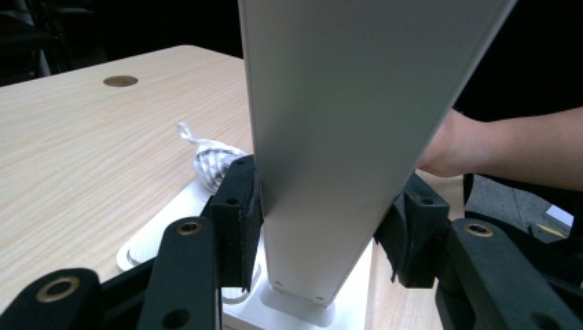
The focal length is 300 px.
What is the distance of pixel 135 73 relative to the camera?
50.5 cm

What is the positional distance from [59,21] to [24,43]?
0.694m

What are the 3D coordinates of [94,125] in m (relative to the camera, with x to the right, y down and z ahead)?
(-0.237, -0.047, 0.356)

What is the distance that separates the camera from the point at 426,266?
0.261 feet

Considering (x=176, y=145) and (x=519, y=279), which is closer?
(x=519, y=279)

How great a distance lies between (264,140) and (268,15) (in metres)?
0.031

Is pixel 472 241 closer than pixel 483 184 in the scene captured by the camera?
Yes

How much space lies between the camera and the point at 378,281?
0.231 m

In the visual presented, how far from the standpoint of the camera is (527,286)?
0.173 ft

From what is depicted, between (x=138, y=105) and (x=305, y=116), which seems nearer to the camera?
(x=305, y=116)

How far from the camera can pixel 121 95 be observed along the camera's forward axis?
0.430 m

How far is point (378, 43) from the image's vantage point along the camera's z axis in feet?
0.161

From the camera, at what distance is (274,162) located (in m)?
0.079

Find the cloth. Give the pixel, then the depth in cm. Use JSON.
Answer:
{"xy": [212, 161], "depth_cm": 26.6}

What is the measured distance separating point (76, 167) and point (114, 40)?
40.21 inches

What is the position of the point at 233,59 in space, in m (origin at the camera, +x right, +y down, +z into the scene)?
(-0.124, -0.224, 0.633)

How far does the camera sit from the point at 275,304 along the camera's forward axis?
0.603 feet

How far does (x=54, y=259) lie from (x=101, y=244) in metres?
0.029
